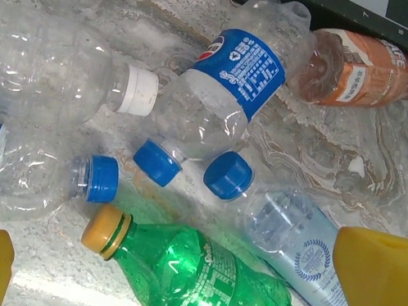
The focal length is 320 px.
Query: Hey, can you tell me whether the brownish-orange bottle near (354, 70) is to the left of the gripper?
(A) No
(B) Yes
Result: (A) No
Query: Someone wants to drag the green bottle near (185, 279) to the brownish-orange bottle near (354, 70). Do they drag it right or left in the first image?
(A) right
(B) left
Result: (A) right
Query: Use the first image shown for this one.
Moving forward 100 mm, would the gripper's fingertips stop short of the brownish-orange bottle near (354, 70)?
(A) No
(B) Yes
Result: (B) Yes
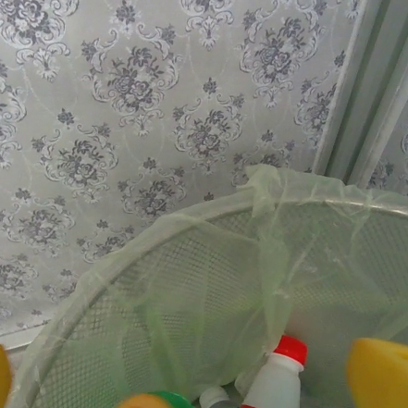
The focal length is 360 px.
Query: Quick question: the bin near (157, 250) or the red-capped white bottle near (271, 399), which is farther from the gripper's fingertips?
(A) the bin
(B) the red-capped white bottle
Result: (B) the red-capped white bottle
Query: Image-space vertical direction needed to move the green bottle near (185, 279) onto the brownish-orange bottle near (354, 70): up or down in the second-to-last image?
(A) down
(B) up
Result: (B) up
